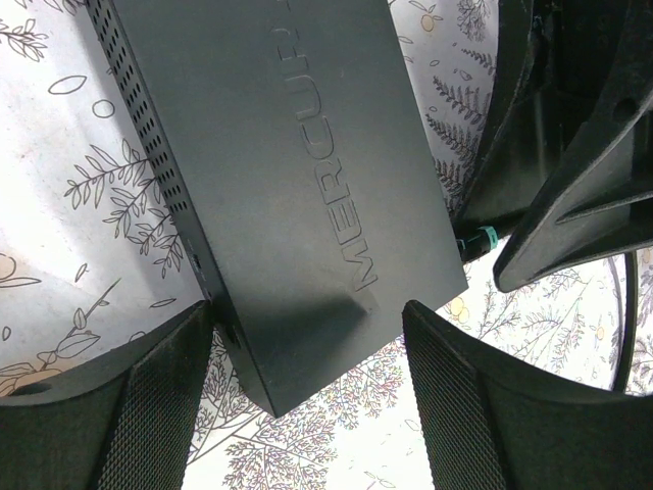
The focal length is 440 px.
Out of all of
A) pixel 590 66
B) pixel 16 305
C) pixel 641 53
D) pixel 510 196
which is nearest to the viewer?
pixel 16 305

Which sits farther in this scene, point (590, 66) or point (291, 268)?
point (590, 66)

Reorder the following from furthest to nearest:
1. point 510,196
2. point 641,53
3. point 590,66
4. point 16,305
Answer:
point 510,196 → point 590,66 → point 641,53 → point 16,305

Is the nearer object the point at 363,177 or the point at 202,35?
the point at 202,35

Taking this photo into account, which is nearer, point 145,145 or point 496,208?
point 145,145

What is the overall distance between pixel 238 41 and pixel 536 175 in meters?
0.15

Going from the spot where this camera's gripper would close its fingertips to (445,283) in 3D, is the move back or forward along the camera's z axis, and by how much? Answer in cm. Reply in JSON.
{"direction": "forward", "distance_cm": 2.9}

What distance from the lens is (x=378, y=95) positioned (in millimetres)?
161

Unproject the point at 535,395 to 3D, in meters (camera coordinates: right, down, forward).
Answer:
(0.032, 0.023, 0.068)

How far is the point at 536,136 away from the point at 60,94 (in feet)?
0.63

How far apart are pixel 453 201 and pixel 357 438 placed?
122 mm

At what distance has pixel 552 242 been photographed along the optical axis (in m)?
0.18

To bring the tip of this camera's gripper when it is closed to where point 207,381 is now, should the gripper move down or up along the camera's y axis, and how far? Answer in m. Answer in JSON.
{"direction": "down", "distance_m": 0.027}

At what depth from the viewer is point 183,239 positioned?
0.469 feet

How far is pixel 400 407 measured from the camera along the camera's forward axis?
20.1 cm

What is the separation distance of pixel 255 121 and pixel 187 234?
0.04 metres

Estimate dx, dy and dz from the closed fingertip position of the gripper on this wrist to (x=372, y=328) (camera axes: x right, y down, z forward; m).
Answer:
(0.023, 0.010, 0.009)

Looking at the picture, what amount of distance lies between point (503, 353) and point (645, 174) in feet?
0.43

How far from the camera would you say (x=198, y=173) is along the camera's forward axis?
12.6 cm

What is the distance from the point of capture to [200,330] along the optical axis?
0.428ft

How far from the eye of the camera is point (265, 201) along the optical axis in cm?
13.7

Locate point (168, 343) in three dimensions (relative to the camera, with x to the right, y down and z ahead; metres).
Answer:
(-0.038, 0.023, 0.103)

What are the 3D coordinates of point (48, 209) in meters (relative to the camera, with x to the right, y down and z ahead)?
(-0.082, -0.010, 0.126)

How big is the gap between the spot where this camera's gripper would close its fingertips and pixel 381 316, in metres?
0.03

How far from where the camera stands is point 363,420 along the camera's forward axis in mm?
189

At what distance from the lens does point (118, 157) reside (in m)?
0.14

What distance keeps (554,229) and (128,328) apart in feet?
0.53
